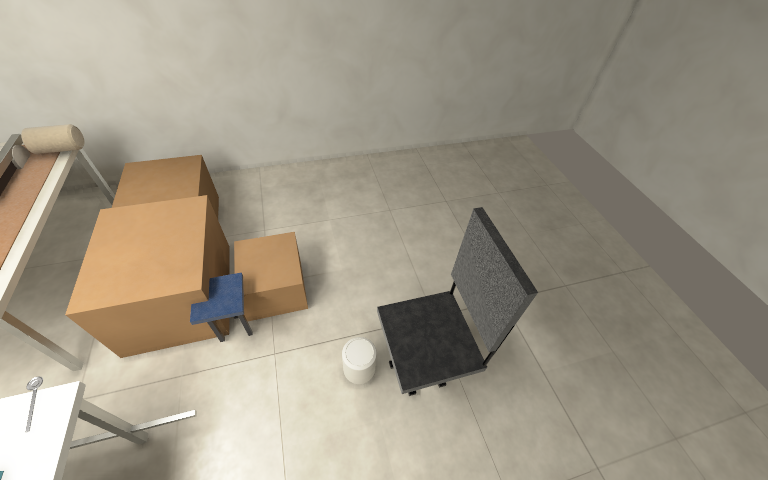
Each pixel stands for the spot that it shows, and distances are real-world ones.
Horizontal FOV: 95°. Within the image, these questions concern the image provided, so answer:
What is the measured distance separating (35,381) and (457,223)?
301.1cm

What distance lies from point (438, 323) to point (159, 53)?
2.967 meters

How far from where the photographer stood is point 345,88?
3407 millimetres

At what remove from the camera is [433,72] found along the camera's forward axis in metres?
3.532

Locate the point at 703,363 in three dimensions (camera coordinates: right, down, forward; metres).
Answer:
(2.357, 0.911, 2.591)

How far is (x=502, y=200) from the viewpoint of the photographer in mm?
3653

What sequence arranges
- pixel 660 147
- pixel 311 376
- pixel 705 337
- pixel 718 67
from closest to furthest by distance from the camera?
pixel 311 376
pixel 705 337
pixel 718 67
pixel 660 147

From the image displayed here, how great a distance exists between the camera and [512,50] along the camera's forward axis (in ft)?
11.774

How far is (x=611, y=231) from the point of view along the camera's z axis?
11.289 feet

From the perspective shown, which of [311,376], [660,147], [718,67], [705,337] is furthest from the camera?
[660,147]

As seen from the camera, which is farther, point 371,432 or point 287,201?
point 287,201

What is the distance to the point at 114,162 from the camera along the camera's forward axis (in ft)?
10.919

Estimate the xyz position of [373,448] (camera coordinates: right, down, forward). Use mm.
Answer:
(-63, 1257, 2118)

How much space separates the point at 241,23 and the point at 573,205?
11.482ft

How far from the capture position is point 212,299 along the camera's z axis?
2.190 metres

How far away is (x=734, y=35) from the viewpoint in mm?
2870

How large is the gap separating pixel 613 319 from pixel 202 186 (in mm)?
3503

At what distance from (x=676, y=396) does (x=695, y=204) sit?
196.4 centimetres

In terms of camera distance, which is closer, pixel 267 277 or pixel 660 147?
pixel 267 277

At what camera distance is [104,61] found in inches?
107.20

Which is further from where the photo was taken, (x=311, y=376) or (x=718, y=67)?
(x=718, y=67)

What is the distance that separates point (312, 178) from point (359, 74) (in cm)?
112.7

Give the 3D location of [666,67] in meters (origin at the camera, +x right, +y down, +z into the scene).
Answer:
(2.741, -1.674, 3.408)
